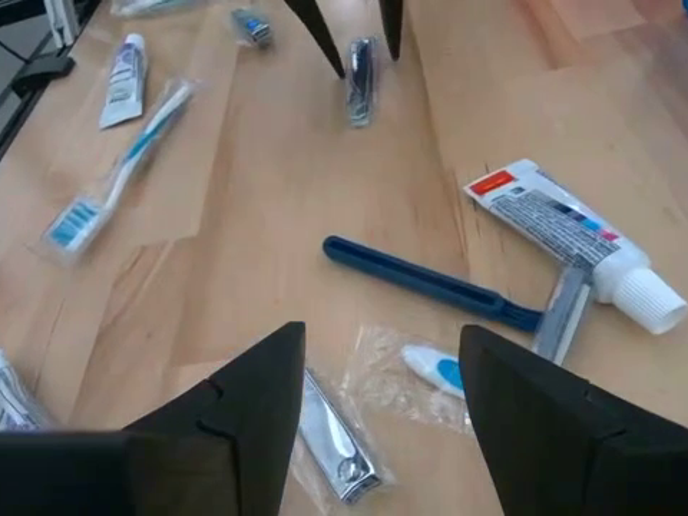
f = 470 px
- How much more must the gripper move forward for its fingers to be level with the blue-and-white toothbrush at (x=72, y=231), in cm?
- 15.8 centimeters.
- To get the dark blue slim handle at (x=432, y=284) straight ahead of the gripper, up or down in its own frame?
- Down.
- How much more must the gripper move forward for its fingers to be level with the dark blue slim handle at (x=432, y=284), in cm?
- 8.4 centimeters.
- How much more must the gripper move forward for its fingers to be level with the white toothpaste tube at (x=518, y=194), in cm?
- 11.3 centimeters.
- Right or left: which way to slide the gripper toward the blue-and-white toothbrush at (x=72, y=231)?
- Left.
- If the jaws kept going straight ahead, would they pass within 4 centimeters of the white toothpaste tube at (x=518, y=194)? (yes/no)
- No.
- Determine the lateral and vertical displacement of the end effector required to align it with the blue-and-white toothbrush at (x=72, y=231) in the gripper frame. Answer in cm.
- Left 16.8 centimeters, then down 2.1 centimeters.
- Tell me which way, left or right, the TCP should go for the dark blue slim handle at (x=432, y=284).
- Right.
